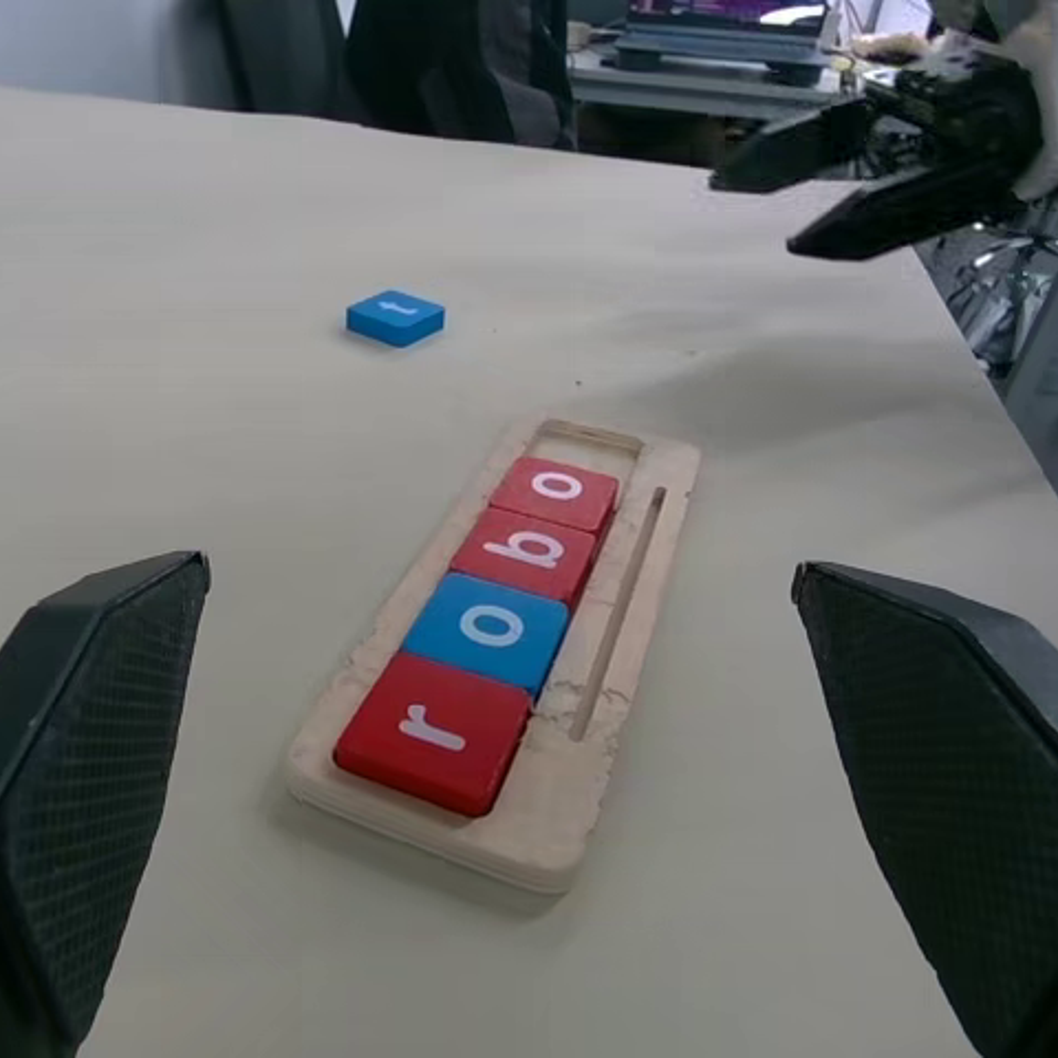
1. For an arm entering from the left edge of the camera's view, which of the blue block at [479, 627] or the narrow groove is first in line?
the blue block
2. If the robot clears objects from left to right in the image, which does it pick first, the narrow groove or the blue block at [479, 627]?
the blue block
